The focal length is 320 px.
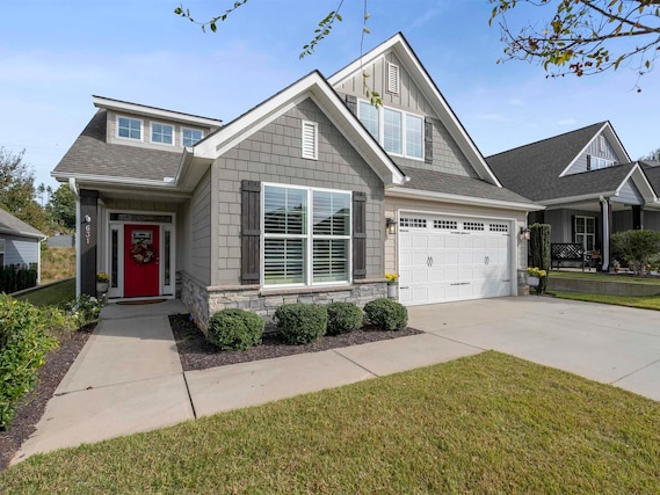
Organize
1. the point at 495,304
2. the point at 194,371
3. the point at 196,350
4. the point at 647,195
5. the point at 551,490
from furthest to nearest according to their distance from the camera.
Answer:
the point at 647,195, the point at 495,304, the point at 196,350, the point at 194,371, the point at 551,490

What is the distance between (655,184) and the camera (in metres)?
18.8

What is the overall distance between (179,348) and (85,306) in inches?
131

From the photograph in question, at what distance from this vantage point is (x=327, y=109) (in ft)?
21.3

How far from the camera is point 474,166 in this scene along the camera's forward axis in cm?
1212

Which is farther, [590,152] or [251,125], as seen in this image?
[590,152]

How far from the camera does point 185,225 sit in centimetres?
939

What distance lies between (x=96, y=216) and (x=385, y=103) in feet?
28.6

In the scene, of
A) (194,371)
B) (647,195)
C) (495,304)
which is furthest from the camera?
(647,195)

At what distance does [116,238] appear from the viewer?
32.1 feet

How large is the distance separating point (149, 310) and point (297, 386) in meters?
6.34

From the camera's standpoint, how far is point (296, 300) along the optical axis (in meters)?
6.16

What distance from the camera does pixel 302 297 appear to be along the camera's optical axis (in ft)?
20.4

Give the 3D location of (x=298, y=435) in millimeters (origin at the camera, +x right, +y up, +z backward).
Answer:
(-278, -1671, -2885)

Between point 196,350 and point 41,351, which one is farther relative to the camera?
point 196,350

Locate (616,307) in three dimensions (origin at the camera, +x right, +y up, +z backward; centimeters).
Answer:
(782, -164, -886)

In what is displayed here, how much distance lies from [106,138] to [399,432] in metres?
12.0

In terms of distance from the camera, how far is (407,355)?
510 cm

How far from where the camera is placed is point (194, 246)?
740 centimetres

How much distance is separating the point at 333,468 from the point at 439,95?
11365mm

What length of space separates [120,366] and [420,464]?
14.0 feet

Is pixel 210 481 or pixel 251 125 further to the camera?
pixel 251 125

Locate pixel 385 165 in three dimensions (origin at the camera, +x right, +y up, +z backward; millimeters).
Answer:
(1189, 1760, -6915)
